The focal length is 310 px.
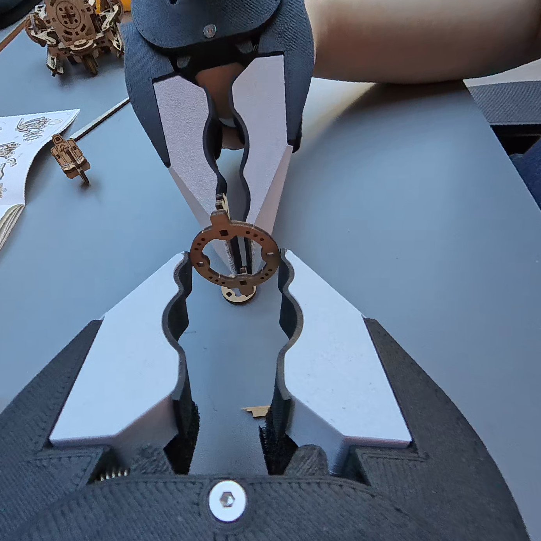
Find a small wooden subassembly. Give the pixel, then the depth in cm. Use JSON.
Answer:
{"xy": [67, 159], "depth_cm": 25.2}

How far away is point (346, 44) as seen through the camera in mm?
248

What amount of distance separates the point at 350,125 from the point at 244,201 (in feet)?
0.402

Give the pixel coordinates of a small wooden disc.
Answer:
[239,293]

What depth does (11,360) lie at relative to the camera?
17.0cm

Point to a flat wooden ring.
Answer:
(233, 261)

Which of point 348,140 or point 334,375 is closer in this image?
point 334,375

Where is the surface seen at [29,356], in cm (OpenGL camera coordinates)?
(-14.5, -5.2, -17.2)

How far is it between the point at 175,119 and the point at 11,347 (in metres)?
0.167

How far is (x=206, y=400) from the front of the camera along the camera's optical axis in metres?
0.157

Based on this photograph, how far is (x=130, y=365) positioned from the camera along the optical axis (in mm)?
75

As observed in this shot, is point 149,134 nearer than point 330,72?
Yes

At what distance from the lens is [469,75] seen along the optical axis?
0.302 m

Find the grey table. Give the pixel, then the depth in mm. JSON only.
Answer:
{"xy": [389, 232], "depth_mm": 215}

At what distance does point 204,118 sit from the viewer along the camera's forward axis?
0.151 meters

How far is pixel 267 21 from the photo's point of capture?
14.7 cm

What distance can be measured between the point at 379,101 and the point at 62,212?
292mm

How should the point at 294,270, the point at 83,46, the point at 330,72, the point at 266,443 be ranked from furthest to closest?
1. the point at 83,46
2. the point at 330,72
3. the point at 266,443
4. the point at 294,270

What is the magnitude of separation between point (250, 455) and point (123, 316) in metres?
0.096

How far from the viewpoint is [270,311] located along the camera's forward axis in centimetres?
18.5

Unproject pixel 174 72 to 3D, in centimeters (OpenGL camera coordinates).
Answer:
(-4.8, 9.6, -15.2)

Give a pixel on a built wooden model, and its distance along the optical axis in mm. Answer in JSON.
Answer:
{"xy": [73, 26], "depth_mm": 345}
